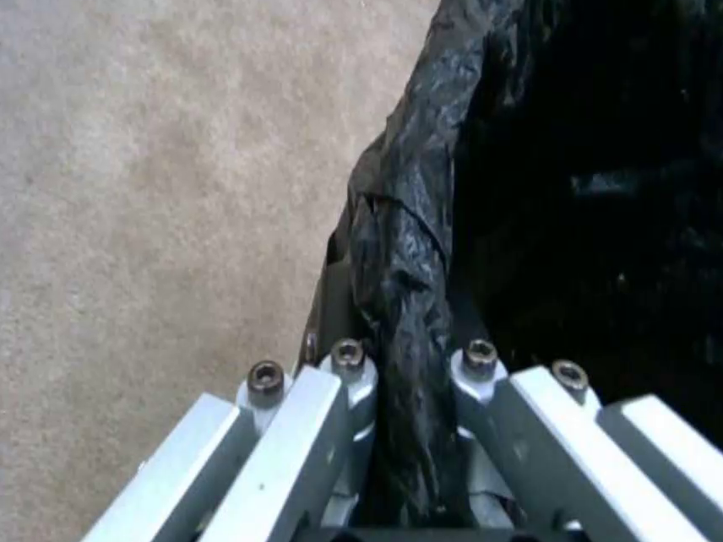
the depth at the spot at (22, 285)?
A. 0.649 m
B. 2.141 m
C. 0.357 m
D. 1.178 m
C
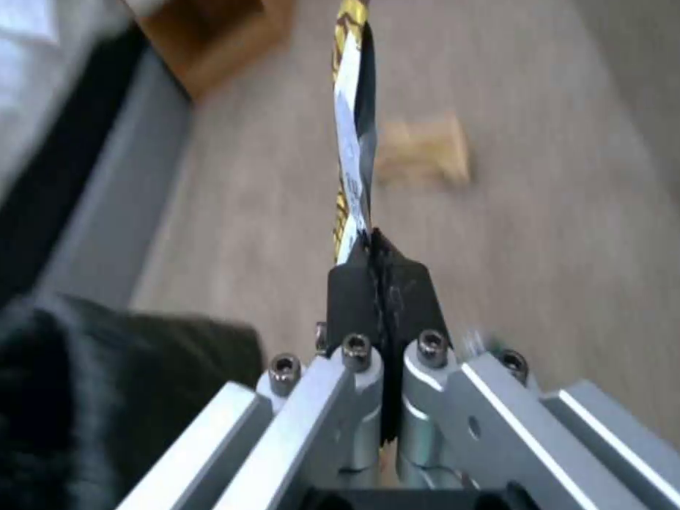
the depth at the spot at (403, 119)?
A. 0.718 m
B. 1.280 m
A
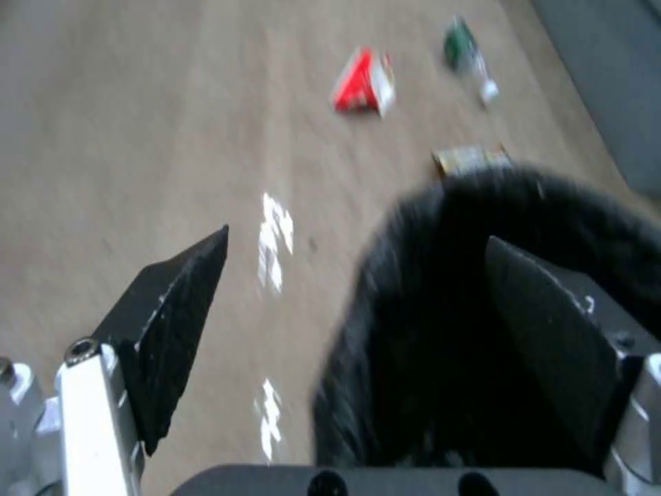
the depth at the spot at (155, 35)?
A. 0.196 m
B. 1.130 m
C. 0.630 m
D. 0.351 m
C
